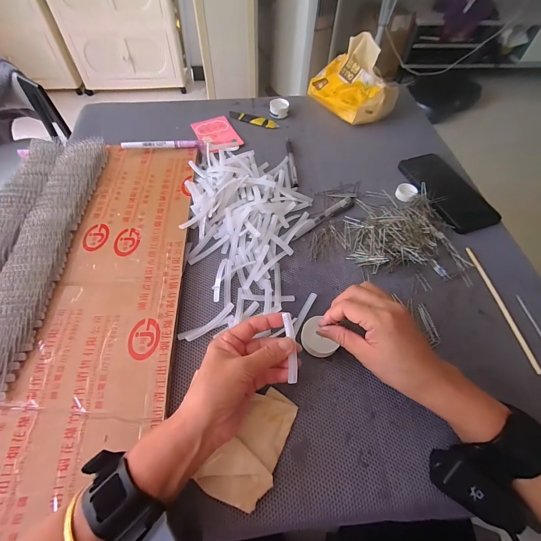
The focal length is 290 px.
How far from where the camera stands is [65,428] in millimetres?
269

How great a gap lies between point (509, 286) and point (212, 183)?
1.397ft

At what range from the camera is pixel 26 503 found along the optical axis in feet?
0.782

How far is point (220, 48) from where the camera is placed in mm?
2291

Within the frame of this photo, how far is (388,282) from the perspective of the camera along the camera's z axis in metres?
0.379

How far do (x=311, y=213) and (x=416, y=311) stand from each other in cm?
19.9

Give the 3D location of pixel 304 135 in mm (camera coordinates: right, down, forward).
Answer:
(62, -251, 543)

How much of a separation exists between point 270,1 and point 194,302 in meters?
2.095

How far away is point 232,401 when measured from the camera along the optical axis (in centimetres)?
23.5

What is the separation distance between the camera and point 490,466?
23.4cm

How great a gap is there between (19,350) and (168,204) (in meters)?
0.249

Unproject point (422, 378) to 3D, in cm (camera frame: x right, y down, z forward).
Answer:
(12.9, 9.2, 24.7)

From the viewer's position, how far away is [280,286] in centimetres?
37.0

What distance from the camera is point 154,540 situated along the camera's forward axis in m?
0.185

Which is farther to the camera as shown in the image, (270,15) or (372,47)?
(270,15)

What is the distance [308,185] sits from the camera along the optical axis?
18.83 inches

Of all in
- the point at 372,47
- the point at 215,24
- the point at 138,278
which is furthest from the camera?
the point at 215,24

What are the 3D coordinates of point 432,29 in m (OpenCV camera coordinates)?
(1.069, -1.590, 1.944)

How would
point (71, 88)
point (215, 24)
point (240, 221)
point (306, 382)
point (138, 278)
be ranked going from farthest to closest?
point (215, 24), point (71, 88), point (240, 221), point (138, 278), point (306, 382)

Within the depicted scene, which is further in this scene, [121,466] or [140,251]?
[140,251]

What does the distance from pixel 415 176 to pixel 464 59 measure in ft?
7.624

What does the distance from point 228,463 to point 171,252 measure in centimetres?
25.0

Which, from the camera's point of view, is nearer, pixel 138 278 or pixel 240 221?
pixel 138 278
